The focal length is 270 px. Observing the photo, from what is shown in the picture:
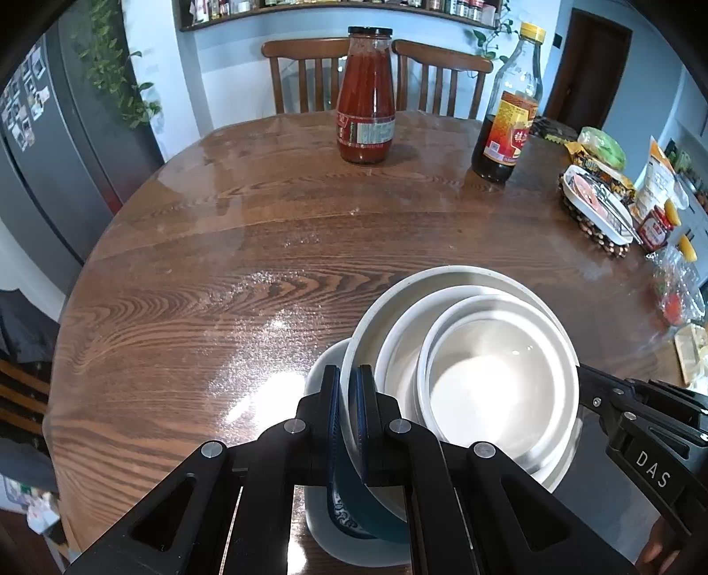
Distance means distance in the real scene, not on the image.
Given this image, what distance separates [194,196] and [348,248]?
222 mm

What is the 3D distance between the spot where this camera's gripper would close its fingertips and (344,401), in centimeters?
2.4

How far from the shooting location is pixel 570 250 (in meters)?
0.262

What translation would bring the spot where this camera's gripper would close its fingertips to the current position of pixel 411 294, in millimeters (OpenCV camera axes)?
(30, -39, 5)

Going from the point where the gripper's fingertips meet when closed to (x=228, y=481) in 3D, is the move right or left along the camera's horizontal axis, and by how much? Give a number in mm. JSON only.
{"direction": "left", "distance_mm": 35}

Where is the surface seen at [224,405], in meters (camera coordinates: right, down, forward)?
(-0.090, 0.073, 0.168)

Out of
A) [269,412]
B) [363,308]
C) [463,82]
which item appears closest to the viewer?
[269,412]

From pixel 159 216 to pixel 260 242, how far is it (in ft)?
0.550

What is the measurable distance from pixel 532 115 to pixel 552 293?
0.716ft

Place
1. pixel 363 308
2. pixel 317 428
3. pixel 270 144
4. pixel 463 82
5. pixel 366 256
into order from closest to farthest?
pixel 317 428 < pixel 363 308 < pixel 366 256 < pixel 270 144 < pixel 463 82

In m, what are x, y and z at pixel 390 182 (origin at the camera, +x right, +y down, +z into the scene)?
(0.046, -0.141, 0.298)

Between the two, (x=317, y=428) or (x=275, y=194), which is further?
(x=275, y=194)

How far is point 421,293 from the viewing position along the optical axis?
0.137m

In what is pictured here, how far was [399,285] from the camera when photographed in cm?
13.3

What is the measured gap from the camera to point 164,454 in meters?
0.143

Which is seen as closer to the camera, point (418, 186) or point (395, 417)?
point (395, 417)

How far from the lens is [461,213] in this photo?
276mm

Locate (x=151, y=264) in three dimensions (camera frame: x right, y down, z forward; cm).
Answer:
(-21.2, -4.0, 23.1)

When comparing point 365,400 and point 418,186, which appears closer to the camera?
point 365,400

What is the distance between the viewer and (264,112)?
1.018 metres

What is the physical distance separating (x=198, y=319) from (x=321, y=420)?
0.555 feet

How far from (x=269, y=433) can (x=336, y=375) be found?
43mm

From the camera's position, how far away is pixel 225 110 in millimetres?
967

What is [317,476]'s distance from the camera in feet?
0.214

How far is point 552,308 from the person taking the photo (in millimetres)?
216

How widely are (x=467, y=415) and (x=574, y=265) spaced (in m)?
0.263

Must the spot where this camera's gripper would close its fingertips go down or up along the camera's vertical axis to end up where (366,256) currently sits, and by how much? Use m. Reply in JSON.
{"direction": "up", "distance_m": 0.075}
